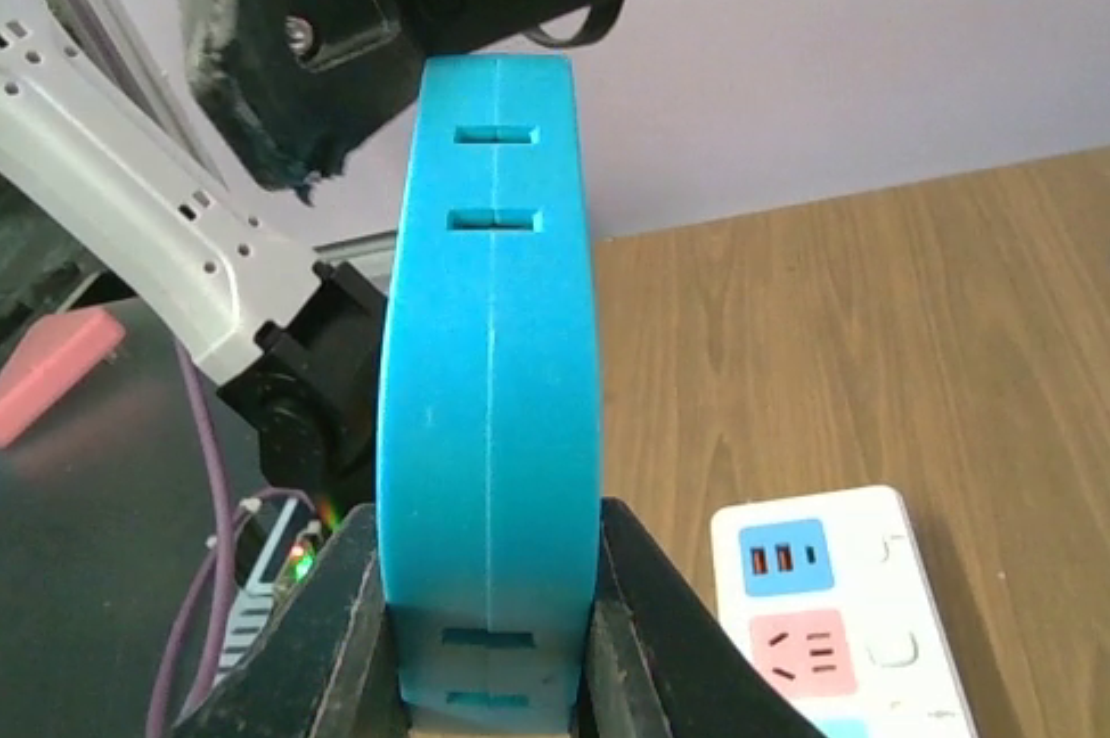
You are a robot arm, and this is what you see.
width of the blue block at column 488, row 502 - 16 mm
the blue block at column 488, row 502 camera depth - 65 mm
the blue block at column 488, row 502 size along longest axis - 68 mm
